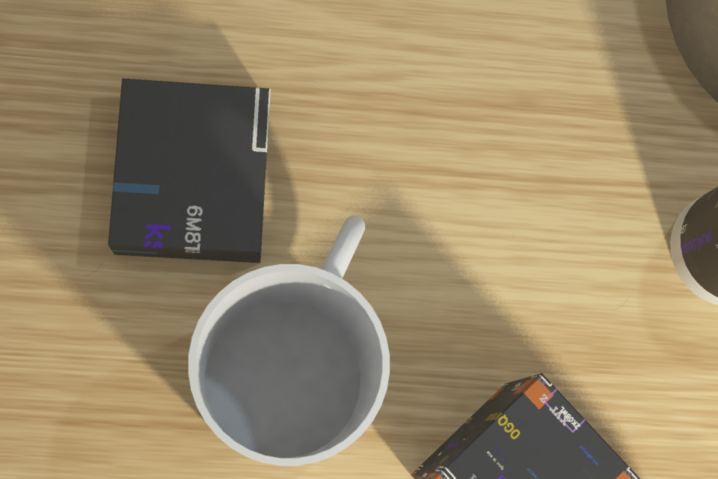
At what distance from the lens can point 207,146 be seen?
0.569 m

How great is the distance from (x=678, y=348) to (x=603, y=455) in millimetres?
116

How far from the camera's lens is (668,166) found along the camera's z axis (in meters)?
0.620

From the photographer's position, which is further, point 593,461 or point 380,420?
point 380,420

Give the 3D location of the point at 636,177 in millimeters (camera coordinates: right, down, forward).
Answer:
(148, -33, 617)

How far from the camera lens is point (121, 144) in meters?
0.565

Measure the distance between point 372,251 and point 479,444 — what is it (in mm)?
131

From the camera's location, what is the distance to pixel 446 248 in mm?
600

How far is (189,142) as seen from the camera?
569mm

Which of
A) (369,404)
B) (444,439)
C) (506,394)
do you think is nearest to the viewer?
(369,404)

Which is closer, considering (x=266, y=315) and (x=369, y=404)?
(x=369, y=404)

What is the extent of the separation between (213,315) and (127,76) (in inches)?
6.70

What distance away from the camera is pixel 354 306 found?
1.648 ft

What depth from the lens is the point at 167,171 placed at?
1.853ft

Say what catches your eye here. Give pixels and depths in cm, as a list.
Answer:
- mug (291, 360): 57.8 cm

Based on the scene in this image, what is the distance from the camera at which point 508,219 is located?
23.86 inches

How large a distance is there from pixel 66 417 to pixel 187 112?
6.32 inches

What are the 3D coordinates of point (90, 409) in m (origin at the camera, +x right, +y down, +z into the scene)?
(-0.132, 0.083, 0.569)
